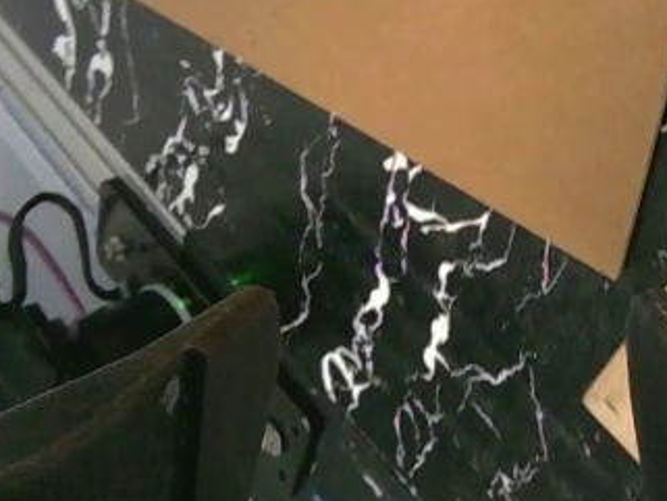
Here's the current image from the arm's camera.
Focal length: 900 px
Between the point at (65, 418) and the point at (659, 477), what's closest to the camera?
A: the point at (65, 418) B: the point at (659, 477)
Answer: A
need distance the point at (65, 418) to the point at (499, 88)
A: 5.5 inches B: 12.0 inches C: 8.1 inches D: 3.8 inches
Answer: C
Next, the distance between the point at (553, 317) and the point at (665, 144).
A: 4.7 inches B: 3.1 inches C: 7.1 inches
Answer: B
How long would a straight line from the point at (587, 375) to the point at (402, 368) be?
A: 7.1 inches B: 23.9 inches C: 3.9 inches D: 13.1 inches
Answer: C
Range to the point at (665, 144)?
A: 4.4 inches B: 9.4 inches C: 19.8 inches
Answer: B
Need depth of the point at (553, 317) from the camera.
A: 3.4 inches B: 6.2 inches C: 11.6 inches
Answer: C
